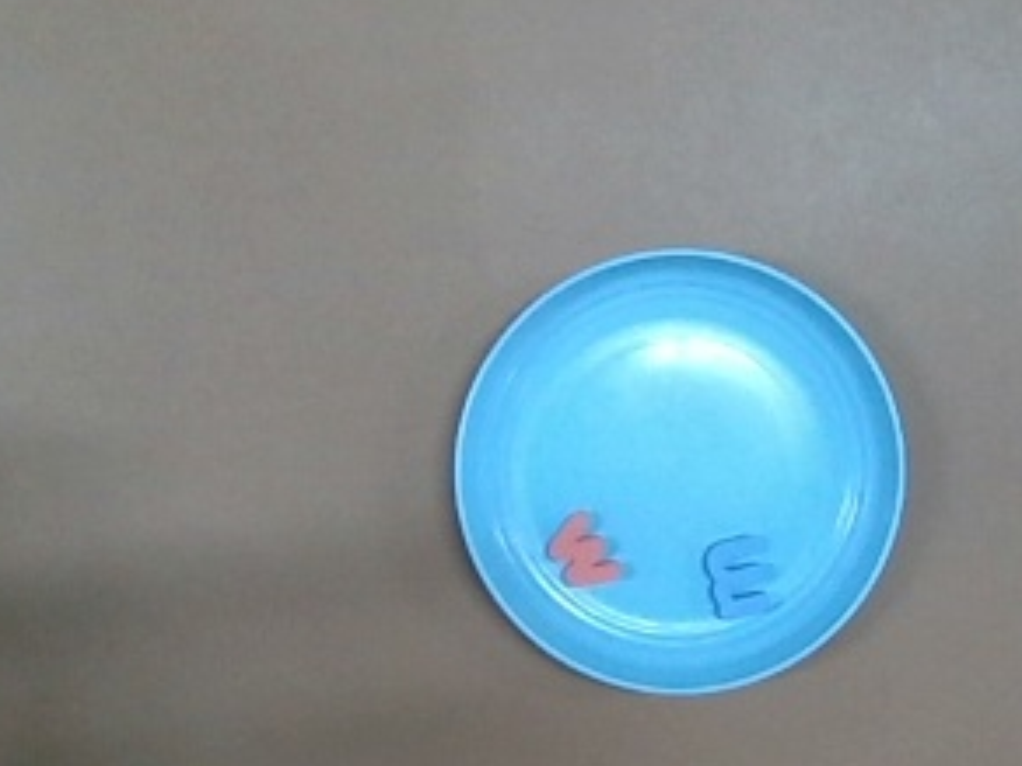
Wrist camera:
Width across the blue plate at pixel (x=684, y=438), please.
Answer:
20 cm.
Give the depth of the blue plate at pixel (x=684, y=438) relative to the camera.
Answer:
61 cm.
